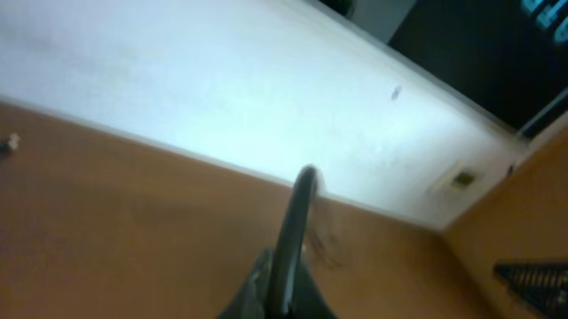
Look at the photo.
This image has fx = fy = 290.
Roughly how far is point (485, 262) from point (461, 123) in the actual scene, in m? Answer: 0.491
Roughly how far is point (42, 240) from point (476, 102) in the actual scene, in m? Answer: 0.943
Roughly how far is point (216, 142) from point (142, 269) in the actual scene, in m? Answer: 0.316
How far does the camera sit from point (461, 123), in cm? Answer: 73.8
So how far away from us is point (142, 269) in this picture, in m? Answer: 0.403
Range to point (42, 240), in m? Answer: 0.366
